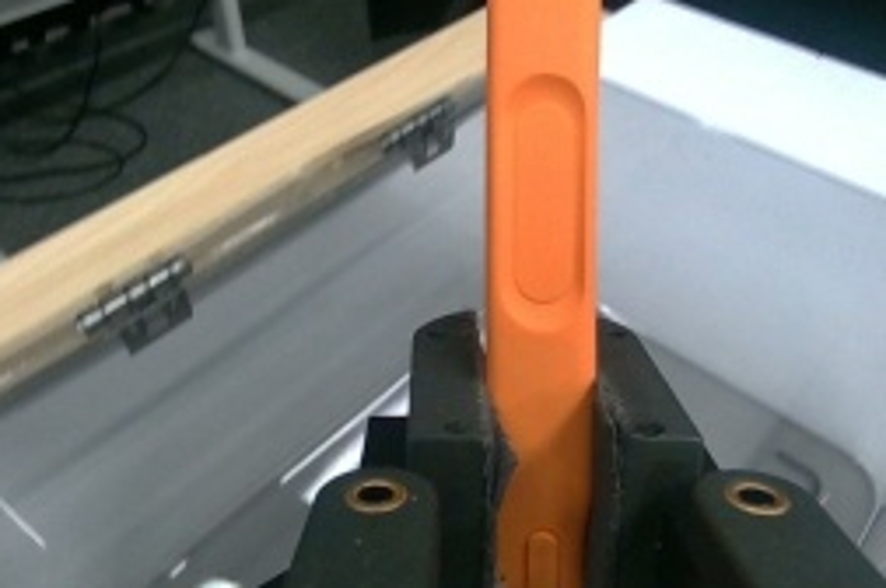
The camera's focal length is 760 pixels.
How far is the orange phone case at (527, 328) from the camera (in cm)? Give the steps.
Real span ≈ 1.2 cm
Edge pixels: (487, 328), (592, 329)
Span in pixels = √((592 - 487)² + (329 - 328)²) = 105 px
Distance from the camera = focal length · real span / span in pixels = 760 · 1.2 / 105 = 8.7 cm
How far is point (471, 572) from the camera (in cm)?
8.0
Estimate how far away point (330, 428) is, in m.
0.278
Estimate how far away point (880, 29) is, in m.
0.649
